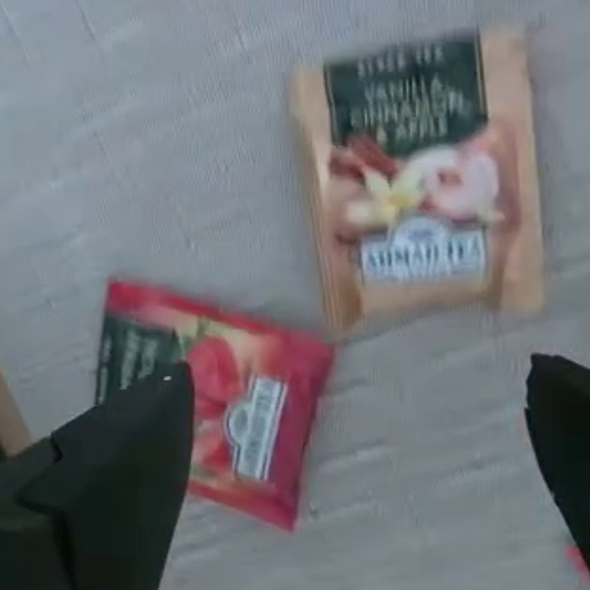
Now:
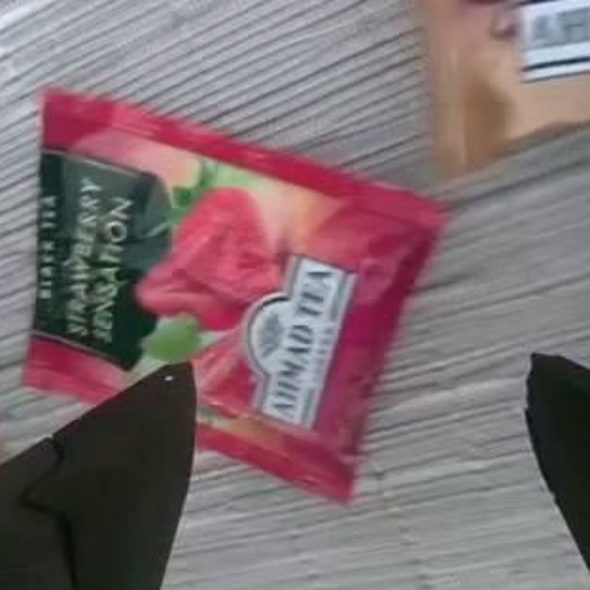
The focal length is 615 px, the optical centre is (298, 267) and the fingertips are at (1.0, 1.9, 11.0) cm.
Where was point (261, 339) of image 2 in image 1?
[235, 425]
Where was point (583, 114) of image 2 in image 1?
[397, 300]
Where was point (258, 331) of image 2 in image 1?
[233, 420]
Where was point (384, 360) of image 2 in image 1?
[309, 436]
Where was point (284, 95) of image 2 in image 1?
[245, 282]
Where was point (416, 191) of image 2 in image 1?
[318, 339]
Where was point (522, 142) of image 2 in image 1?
[369, 314]
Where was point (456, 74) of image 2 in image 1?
[336, 276]
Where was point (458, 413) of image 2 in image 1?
[358, 470]
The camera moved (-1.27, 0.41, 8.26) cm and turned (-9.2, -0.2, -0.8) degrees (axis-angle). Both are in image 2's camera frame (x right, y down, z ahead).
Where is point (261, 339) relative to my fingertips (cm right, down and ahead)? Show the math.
Same point in image 1: (235, 425)
Lens distortion: small
Corrected for the turn = (235, 425) rotated by (9.2, 0.2, 0.8) degrees = (237, 322)
Shift in x = 237 - 261 = -24 px
Pixels from centre = 237 - 298 = -61 px
Depth = (focal length · move right - pixels from centre · move ahead) / shift = (615 · (-1.27) - (-61) · 8.26) / (-24) = (-781.05 - (-503.86)) / (-24) = -277.19 / (-24) = 11.5 cm
Right of the camera = (x - centre x) · depth / focal length = (261 - 298) · 11.5 / 615 = -0.7 cm
Down from the camera = (y - centre y) · depth / focal length = (339 - 267) · 11.5 / 615 = 1.3 cm
Offset = (right, down, depth) - fingertips = (-0.7, 1.3, 11.5) - (1.0, 1.9, 11.0) = (-1.7, -0.6, 0.5) cm
If I closed now, would that point be between the fingertips? maybe
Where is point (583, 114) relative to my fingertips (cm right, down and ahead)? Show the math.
Same point in image 1: (397, 300)
Lens distortion: small
Corrected for the turn = (397, 300) rotated by (9.2, 0.2, 0.8) degrees = (400, 202)
Shift in x = 400 - 583 = -183 px
Pixels from centre = 400 - 298 = 102 px
Depth = (focal length · move right - pixels from centre · move ahead) / shift = (615 · (-1.27) - 102 · 8.26) / (-183) = (-781.05 - 842.52) / (-183) = -1623.57 / (-183) = 8.9 cm
Right of the camera = (x - centre x) · depth / focal length = (583 - 298) · 8.9 / 615 = 4.1 cm
Down from the camera = (y - centre y) · depth / focal length = (114 - 267) · 8.9 / 615 = -2.2 cm
Offset = (right, down, depth) - fingertips = (4.1, -2.2, 8.9) - (1.0, 1.9, 11.0) = (3.1, -4.1, -2.1) cm
If I closed now, would that point be between the fingertips? no
